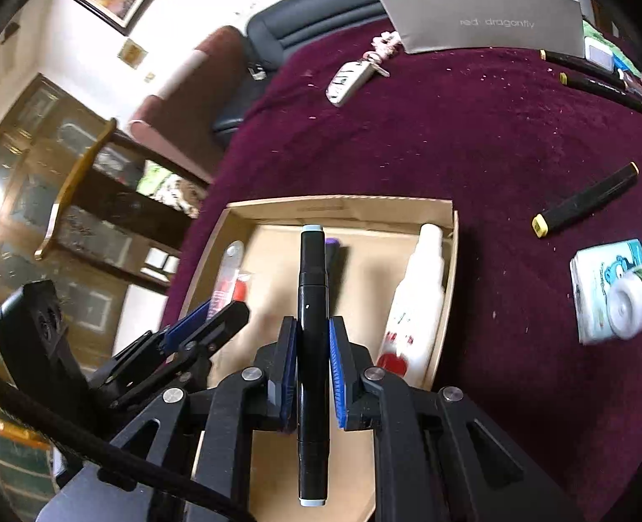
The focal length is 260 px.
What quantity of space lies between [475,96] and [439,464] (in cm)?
27.9

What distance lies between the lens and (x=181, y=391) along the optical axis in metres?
0.062

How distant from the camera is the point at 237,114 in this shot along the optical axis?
100.3 centimetres

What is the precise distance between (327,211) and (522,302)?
5.75 inches

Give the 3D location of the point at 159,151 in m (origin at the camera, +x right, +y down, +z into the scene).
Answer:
(-0.760, -0.525, 0.965)

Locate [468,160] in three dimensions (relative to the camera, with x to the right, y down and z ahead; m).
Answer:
(0.116, -0.077, 0.165)

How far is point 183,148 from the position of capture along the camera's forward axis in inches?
38.73

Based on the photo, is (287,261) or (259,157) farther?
(259,157)

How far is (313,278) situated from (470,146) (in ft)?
0.550

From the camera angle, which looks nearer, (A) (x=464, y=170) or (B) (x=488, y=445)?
(B) (x=488, y=445)

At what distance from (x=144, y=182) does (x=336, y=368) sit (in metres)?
2.534

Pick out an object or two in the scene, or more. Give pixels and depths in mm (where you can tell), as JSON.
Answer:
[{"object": "pale blue cap", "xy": [312, 228]}, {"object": "packet", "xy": [228, 278], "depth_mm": 173}, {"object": "cardboard box", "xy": [446, 245], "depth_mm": 142}, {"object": "white bottle", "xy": [415, 295], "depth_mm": 127}]

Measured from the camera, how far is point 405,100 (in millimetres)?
220

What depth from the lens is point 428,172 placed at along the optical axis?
18.0 cm

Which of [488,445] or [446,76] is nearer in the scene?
[488,445]

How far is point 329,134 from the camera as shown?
0.255m

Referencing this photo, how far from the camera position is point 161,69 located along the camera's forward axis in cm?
135.2

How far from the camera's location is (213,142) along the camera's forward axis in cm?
112.1
